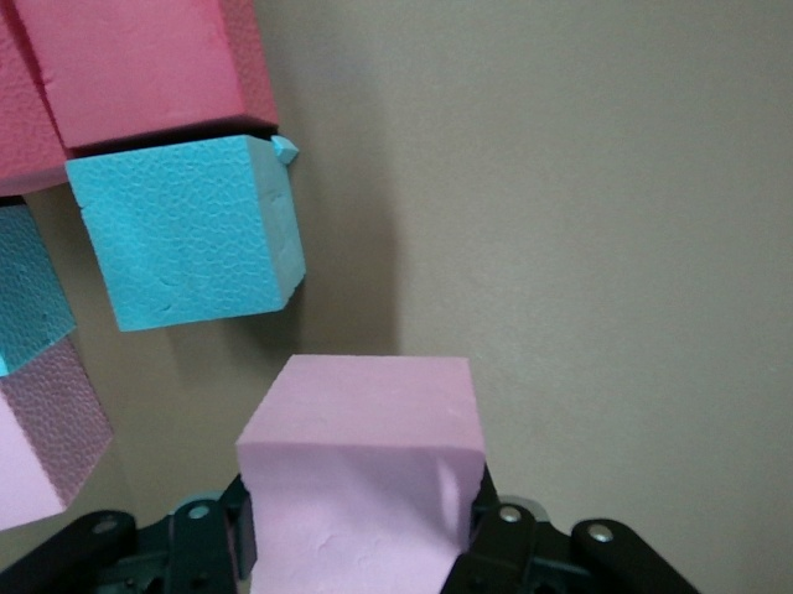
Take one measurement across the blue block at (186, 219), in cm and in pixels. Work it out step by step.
Physical size: about 5.7 cm
Edge pixels: (175, 145), (201, 319)
Size in pixels = sqrt((201 - 175)^2 + (319 - 145)^2) = 176 px
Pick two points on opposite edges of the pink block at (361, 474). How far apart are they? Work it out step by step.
Physical size: about 6.0 cm
Edge pixels: (242, 474), (481, 474)
Size in pixels = 481 - 242 = 239 px
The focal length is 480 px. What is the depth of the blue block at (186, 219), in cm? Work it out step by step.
Distance from the camera = focal length * physical size / size in pixels = 480 * 5.7 / 176 = 15.5 cm
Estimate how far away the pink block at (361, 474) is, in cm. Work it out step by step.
Distance from the camera = focal length * physical size / size in pixels = 480 * 6.0 / 239 = 12.1 cm
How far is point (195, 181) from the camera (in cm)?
15.3
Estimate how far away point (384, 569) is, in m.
0.128
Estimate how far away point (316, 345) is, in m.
0.234
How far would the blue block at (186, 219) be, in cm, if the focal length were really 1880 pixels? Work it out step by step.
Distance from the camera = focal length * physical size / size in pixels = 1880 * 5.7 / 176 = 60.9 cm
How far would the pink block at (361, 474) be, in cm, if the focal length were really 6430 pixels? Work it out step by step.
Distance from the camera = focal length * physical size / size in pixels = 6430 * 6.0 / 239 = 161.4 cm
